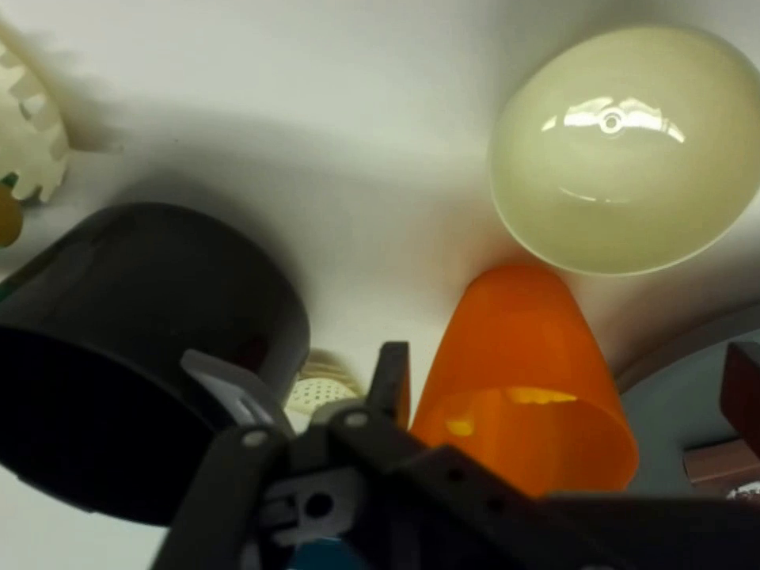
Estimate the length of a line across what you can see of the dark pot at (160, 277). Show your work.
Real size ≈ 12.2 cm
Opposite edges: (12, 471), (237, 232)
Apparent size = √((237 - 12)² + (471 - 232)²) = 328 px
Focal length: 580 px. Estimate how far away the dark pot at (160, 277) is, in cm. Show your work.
Distance = focal length × real size / apparent size = 580 × 12.2 / 328 = 21.6 cm
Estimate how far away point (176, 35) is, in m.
0.198
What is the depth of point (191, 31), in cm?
19.7
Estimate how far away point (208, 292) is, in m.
0.204
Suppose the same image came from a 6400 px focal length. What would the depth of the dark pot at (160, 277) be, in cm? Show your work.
Distance = focal length × real size / apparent size = 6400 × 12.2 / 328 = 238.0 cm
